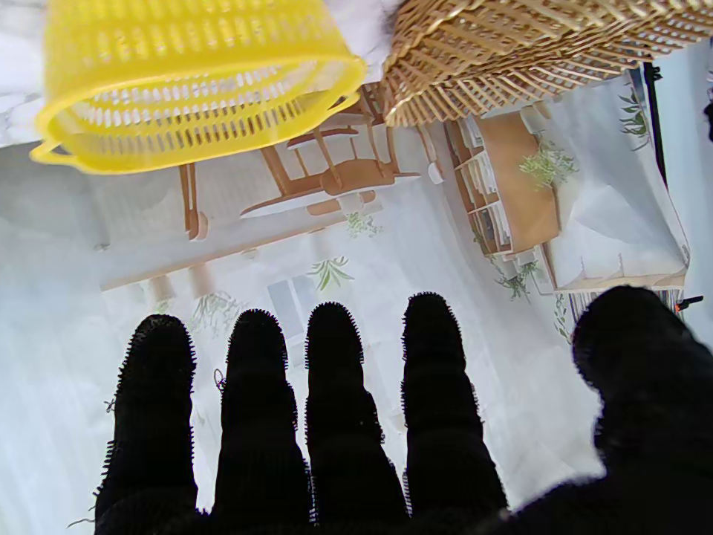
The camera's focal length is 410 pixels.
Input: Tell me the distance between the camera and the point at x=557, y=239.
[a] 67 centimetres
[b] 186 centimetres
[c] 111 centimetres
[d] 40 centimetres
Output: c
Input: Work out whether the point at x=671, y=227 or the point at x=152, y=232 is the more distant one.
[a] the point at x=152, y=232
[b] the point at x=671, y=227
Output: b
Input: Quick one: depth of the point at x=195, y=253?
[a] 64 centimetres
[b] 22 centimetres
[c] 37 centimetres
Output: a
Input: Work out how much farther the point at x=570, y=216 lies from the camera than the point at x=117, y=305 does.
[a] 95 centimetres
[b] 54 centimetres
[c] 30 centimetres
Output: b
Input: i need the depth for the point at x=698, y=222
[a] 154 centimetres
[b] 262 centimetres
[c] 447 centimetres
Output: a
